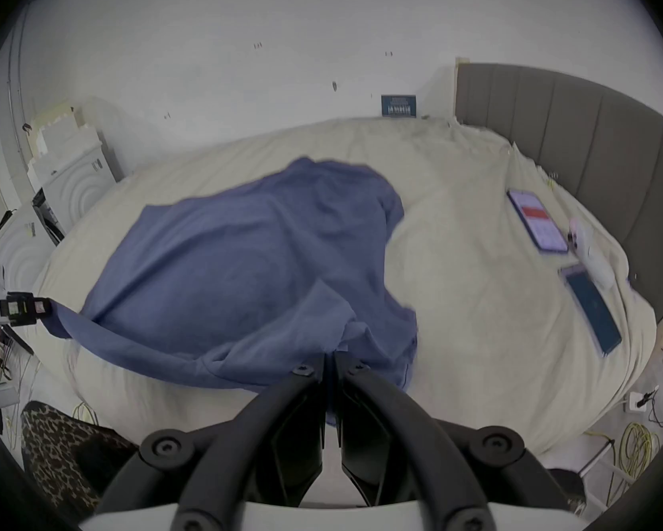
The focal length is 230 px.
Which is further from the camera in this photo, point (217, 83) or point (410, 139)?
point (217, 83)

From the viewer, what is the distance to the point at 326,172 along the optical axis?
39.6 cm

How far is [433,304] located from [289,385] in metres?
0.208

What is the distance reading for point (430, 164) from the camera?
448mm

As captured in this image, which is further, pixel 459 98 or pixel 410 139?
pixel 459 98

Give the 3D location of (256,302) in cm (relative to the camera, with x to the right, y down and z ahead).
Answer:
(-9.3, 4.6, 26.8)

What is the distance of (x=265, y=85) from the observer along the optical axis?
0.841 metres

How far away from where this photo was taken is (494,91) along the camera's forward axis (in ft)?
1.541

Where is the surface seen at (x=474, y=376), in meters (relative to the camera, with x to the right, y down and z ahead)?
(0.140, 0.111, 0.177)

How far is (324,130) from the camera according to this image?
76.9cm

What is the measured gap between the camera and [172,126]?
3.081 feet

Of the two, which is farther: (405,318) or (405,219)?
(405,219)

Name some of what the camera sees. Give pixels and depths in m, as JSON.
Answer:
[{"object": "shirt", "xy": [239, 264], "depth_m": 0.309}]

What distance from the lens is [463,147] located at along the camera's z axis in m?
0.511

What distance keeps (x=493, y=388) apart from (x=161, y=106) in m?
1.675

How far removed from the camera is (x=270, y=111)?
93.7cm

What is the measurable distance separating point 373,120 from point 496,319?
954 mm

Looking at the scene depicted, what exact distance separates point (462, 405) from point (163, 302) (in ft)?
1.278
